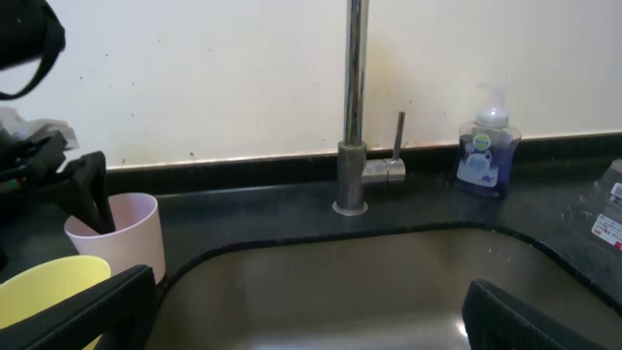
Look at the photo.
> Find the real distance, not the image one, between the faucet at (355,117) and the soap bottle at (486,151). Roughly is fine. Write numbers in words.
One hundred sixty-nine millimetres
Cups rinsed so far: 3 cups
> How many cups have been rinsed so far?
So far, 3 cups have been rinsed.
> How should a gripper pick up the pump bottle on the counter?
Grip it gently around the body and keep it upright, without pressing down on the pump.
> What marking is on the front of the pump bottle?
A light printed label
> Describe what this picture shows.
A kitchen sink set in a dark counter, with a metal faucet, a pump bottle on the right, and a pink cup and a yellow cup on the left.
